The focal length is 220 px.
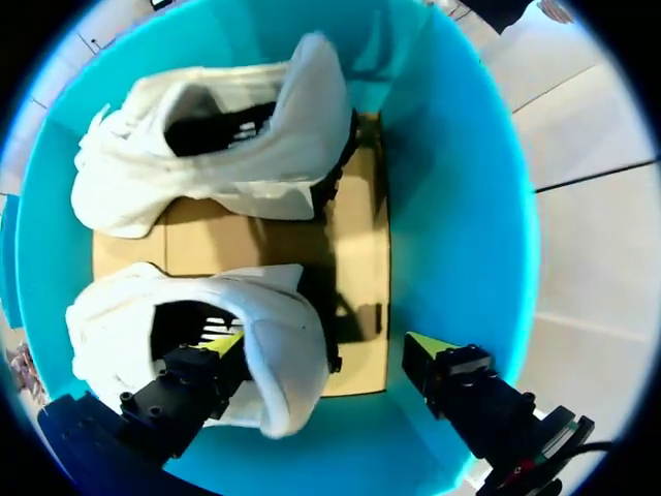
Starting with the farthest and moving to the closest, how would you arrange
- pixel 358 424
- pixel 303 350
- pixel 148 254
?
1. pixel 148 254
2. pixel 358 424
3. pixel 303 350

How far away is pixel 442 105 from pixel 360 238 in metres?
0.12

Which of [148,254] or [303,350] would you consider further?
[148,254]

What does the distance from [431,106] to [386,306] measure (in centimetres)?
16.0

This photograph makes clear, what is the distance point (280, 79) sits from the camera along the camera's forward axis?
0.10 metres

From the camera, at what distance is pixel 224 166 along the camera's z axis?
0.09m

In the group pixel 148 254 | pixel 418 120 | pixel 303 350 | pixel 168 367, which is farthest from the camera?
pixel 148 254

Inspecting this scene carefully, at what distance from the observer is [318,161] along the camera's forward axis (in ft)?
0.36

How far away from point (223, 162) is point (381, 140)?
15.6cm

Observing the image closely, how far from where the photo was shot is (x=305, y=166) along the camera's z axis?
10.9 centimetres

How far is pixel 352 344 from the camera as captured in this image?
18.1cm

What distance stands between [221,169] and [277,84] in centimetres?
7.2

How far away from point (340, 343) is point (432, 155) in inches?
6.39

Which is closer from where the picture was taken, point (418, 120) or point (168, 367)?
point (168, 367)

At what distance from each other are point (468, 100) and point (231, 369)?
16.1cm

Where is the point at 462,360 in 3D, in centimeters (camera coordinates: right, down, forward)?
(4.9, 3.9, 6.2)

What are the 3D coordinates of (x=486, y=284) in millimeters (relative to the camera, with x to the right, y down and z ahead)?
(66, 13, 73)

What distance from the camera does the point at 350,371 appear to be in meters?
0.18

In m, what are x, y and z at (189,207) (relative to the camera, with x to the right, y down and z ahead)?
(-0.128, -0.042, 0.169)

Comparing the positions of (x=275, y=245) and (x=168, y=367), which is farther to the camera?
(x=275, y=245)

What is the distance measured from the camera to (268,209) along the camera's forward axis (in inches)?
6.25

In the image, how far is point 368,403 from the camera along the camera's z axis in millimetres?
164

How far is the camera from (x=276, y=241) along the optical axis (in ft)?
0.58
